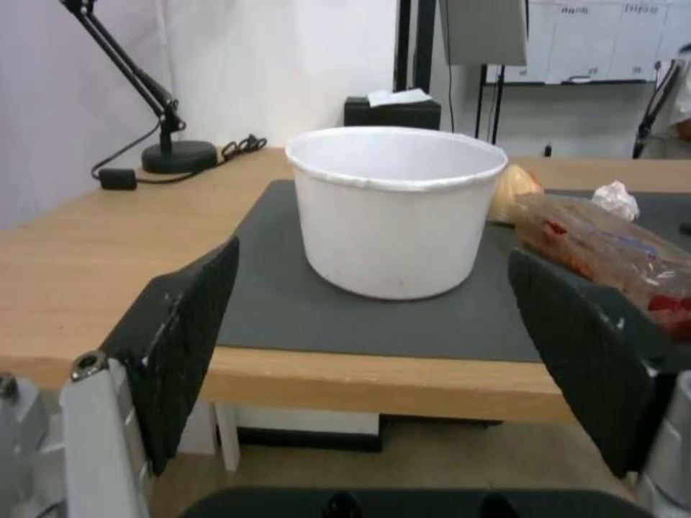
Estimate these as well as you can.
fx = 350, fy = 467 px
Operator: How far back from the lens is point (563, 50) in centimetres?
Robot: It's roughly 259.7 cm from the lens.
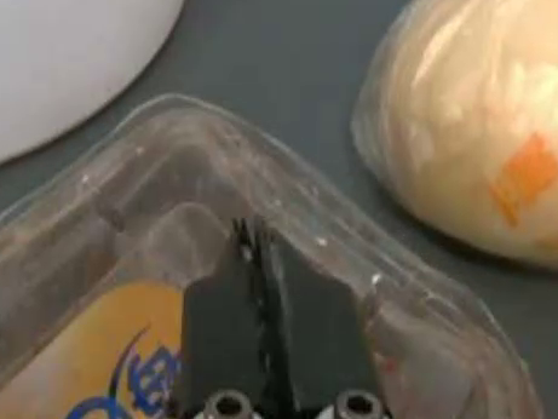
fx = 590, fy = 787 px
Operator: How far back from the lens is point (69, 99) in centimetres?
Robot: It's roughly 18.7 cm from the lens.
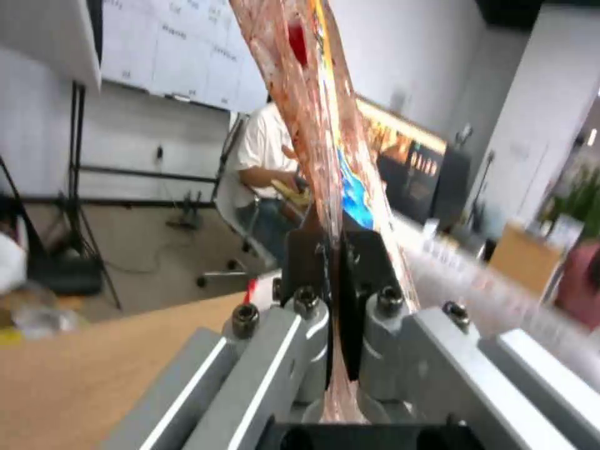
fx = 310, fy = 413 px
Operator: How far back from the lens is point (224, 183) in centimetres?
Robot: It's roughly 200.2 cm from the lens.
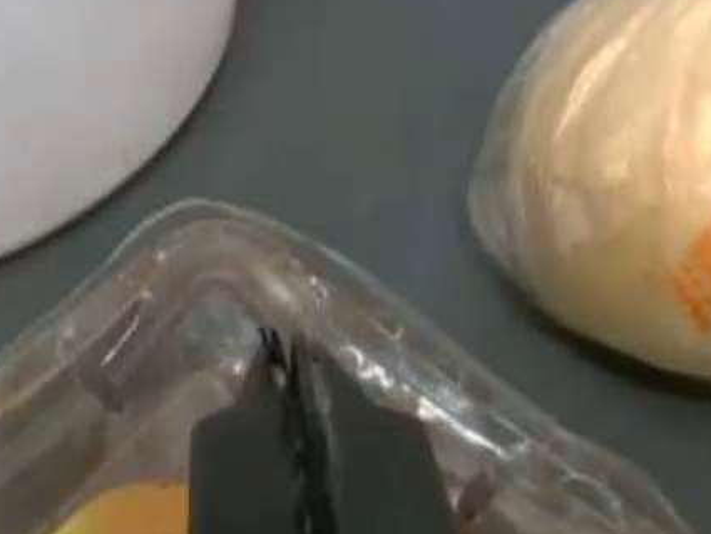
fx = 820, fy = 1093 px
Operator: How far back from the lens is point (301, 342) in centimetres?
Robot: It's roughly 13.7 cm from the lens.
